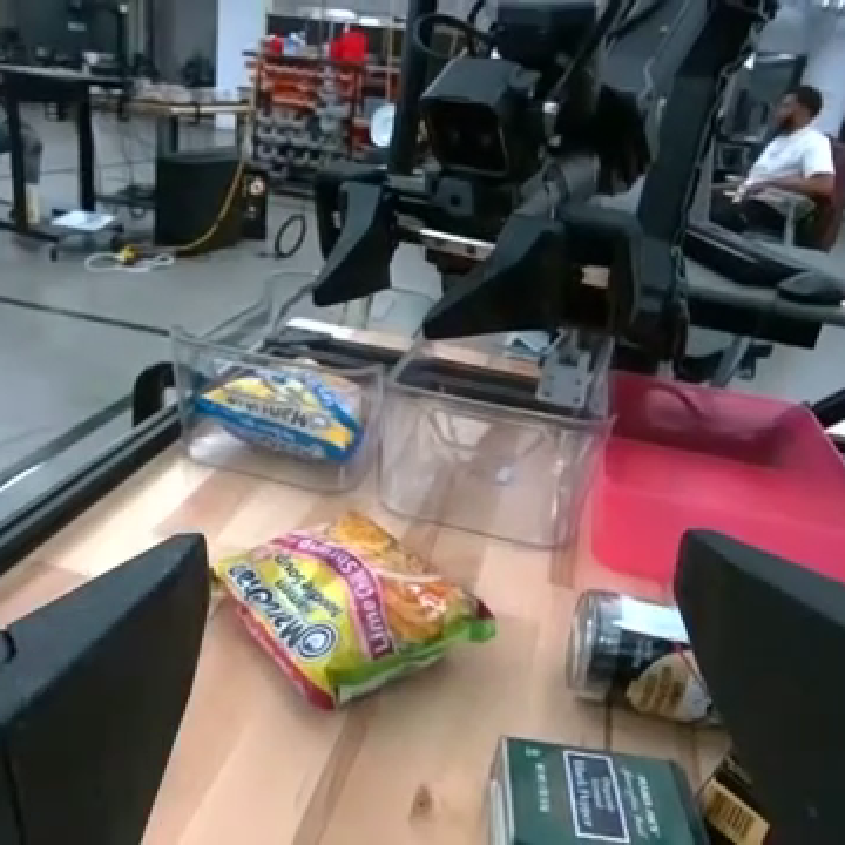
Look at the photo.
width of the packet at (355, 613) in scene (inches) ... 4
